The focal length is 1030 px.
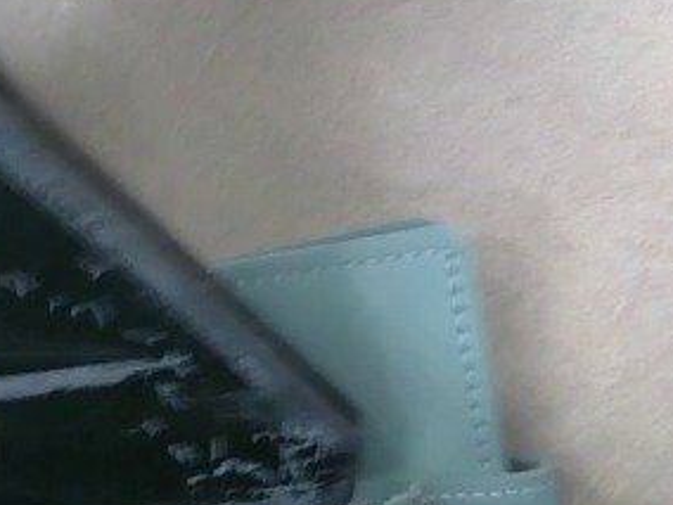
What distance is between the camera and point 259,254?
0.170m

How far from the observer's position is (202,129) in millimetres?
190

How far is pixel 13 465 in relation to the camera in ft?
0.424

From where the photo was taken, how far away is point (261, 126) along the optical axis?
0.187 meters

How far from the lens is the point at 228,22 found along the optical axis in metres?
0.188

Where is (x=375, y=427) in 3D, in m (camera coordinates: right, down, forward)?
(0.006, 0.028, 0.162)

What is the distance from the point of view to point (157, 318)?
0.434 ft

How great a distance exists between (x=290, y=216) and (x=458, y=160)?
0.105 feet

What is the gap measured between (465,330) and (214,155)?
0.059 m

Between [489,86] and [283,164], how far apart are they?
0.039 m

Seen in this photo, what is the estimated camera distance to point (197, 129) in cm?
19.1

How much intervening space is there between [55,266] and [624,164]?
9.2 centimetres

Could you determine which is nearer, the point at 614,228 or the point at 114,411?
the point at 114,411

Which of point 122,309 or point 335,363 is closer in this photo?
point 122,309

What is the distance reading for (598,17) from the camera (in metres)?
0.168

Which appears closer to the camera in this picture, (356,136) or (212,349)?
(212,349)

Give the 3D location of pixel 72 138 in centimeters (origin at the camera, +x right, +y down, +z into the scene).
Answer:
(-4.9, -2.1, 19.9)

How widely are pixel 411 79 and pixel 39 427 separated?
0.283 ft

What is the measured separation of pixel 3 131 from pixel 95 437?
4.1cm

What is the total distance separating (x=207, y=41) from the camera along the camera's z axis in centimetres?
18.9

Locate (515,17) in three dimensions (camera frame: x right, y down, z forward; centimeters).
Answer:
(3.0, -3.9, 17.2)
